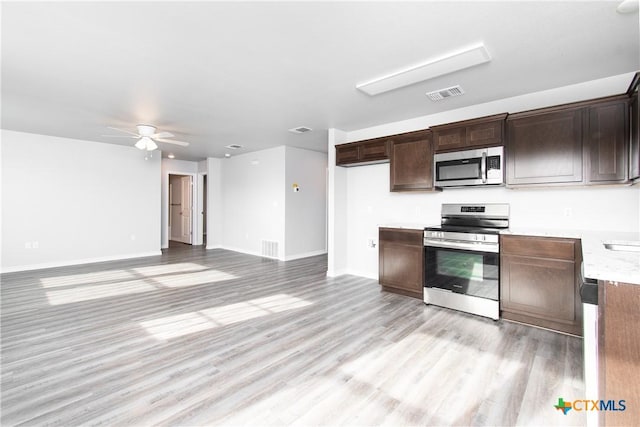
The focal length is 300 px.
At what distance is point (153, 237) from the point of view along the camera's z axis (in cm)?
722

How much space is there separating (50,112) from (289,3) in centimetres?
433

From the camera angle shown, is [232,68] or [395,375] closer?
[395,375]

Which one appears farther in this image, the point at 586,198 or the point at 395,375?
the point at 586,198

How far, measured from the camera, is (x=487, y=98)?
141 inches

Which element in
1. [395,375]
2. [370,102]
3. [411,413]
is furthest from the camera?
[370,102]

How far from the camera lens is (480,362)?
2.34 m

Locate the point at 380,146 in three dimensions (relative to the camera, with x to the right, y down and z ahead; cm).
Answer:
(90, -100, 445)

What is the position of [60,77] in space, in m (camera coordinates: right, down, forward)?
(-2.69, -1.41, 3.09)

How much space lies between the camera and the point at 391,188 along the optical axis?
4.36 meters

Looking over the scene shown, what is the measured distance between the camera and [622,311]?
1.22m

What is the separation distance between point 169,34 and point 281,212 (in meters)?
4.64

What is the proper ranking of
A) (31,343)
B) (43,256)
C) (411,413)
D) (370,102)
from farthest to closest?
(43,256) → (370,102) → (31,343) → (411,413)

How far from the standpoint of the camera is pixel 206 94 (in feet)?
11.8

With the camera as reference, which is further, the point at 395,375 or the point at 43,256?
the point at 43,256

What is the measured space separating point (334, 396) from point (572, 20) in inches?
120

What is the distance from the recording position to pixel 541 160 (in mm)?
3090

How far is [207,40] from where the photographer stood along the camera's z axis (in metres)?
2.39

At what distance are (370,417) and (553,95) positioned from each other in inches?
147

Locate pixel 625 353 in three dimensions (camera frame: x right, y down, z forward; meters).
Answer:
(1.24, 0.57, 1.21)

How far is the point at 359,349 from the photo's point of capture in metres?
2.55

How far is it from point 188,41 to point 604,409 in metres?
3.36

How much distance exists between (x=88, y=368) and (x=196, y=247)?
21.7 feet
